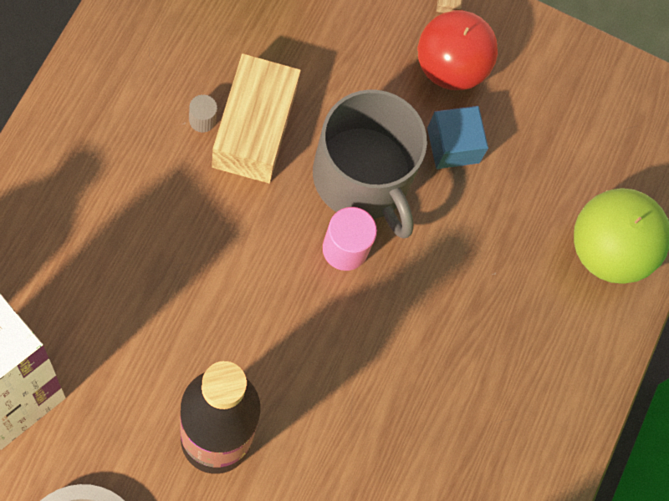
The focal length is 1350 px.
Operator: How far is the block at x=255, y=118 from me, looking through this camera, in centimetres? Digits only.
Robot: 118.4
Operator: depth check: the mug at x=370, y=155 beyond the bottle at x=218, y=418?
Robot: Yes
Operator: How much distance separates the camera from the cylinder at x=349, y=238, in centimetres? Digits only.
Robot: 115.1
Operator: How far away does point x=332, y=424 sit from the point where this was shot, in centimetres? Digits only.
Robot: 115.8
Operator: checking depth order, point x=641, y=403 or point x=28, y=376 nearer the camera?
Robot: point x=28, y=376
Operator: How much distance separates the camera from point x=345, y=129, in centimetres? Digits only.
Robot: 123.4
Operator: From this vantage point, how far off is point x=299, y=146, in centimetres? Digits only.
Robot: 123.1
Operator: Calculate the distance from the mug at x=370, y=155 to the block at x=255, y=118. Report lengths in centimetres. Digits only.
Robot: 11.6
